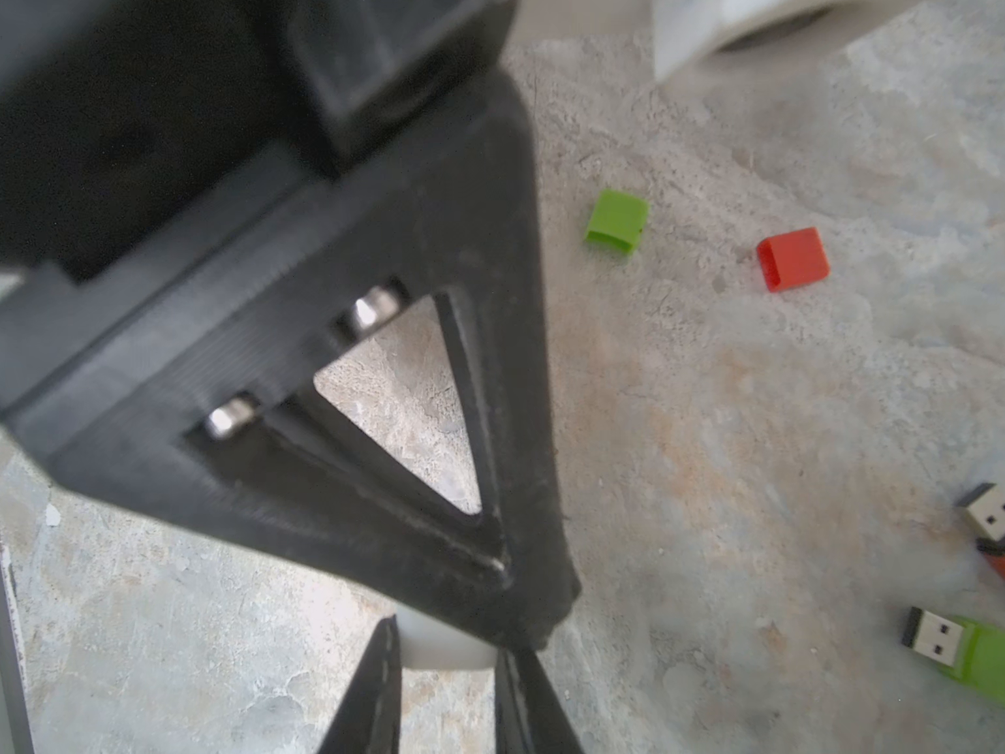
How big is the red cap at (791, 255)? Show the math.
Real size ~ 1.8 cm
Opposite edges: (786, 233), (800, 286)
Size in the image = sqrt((800 - 786)**2 + (286 - 233)**2) = 55 px
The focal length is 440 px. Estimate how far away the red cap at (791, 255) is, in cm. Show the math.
Depth = focal length * real size / size in the image = 440 * 1.8 / 55 = 14.4 cm
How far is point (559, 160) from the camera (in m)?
0.173
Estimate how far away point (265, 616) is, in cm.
16.0
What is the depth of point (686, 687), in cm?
14.3
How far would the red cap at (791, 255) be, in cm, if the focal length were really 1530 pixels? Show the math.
Depth = focal length * real size / size in the image = 1530 * 1.8 / 55 = 50.1 cm
